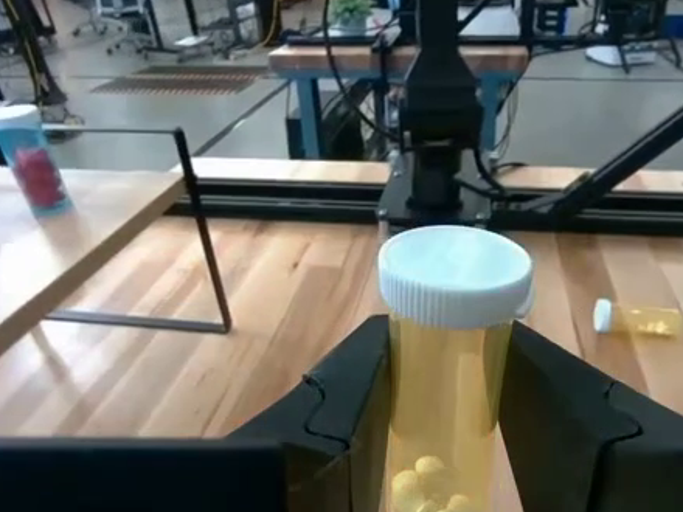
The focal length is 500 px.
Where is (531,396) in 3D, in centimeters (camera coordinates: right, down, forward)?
(3.0, 2.2, 7.7)

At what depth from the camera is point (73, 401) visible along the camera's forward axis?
39.6cm

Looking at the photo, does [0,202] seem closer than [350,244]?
Yes

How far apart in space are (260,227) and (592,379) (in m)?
0.548

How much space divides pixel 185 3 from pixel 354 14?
423.2 centimetres

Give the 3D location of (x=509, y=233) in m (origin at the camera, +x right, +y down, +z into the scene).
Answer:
(0.186, -0.025, 0.536)

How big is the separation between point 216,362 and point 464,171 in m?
0.345

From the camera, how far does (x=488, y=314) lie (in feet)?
0.270

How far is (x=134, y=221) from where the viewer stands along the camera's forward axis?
0.321 meters

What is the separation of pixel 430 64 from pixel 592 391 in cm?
48.4

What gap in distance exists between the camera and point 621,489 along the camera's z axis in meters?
0.052

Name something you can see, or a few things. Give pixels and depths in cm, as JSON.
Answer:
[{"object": "yellow bottle", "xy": [450, 377], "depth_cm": 8.8}]

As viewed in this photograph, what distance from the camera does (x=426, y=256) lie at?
9.1cm

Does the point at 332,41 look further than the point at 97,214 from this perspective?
Yes

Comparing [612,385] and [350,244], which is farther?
[350,244]

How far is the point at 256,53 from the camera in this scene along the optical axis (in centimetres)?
514.9

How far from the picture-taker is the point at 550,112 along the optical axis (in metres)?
3.170

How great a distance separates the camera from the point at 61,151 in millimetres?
3264
